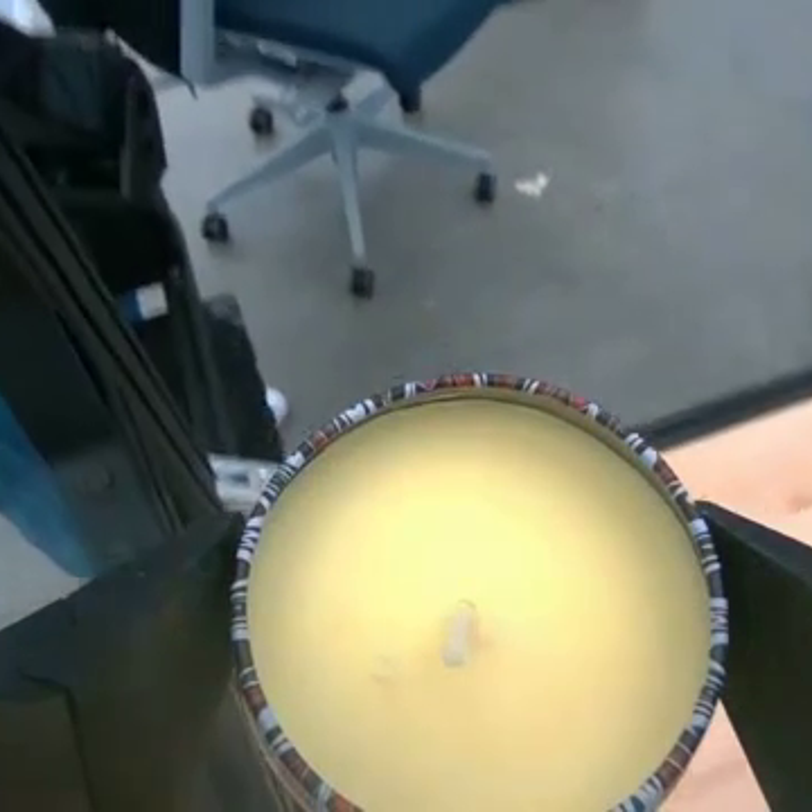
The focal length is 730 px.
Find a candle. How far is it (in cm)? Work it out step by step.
Location: (477, 612)
Opposite edges: (246, 604), (709, 604)
Apparent size = 709 - 246 = 463 px
Actual size ≈ 5.9 cm
Distance from the camera = focal length × actual size / apparent size = 730 × 5.9 / 463 = 9.3 cm
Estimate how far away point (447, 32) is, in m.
1.188
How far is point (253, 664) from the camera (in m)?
0.089
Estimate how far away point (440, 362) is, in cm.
147.9
